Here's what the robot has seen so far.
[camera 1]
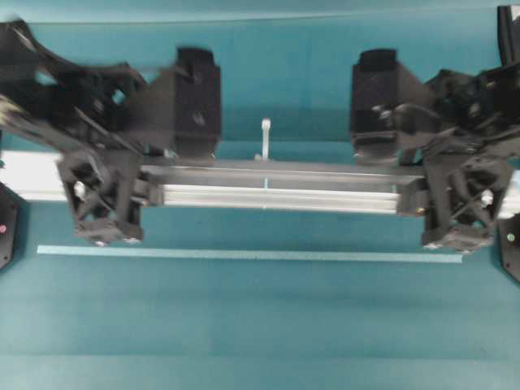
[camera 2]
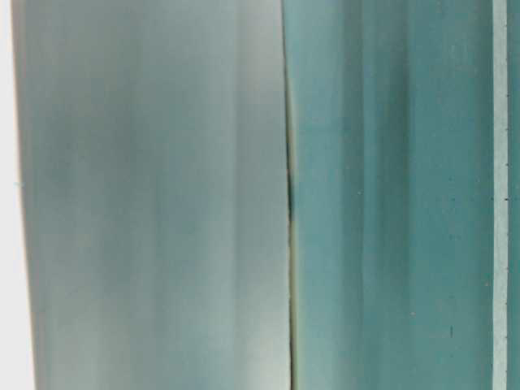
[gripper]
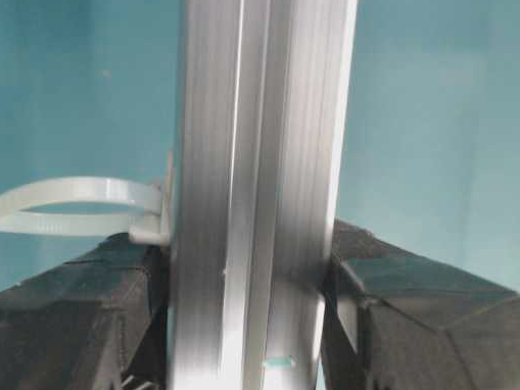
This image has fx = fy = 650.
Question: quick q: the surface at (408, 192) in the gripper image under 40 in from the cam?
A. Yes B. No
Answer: A.

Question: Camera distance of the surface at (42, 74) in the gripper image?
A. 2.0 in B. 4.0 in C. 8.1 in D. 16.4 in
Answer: D.

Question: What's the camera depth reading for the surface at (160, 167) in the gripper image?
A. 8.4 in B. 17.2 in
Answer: B.

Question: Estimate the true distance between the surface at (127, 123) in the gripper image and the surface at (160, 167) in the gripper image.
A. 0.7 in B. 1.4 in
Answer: B.

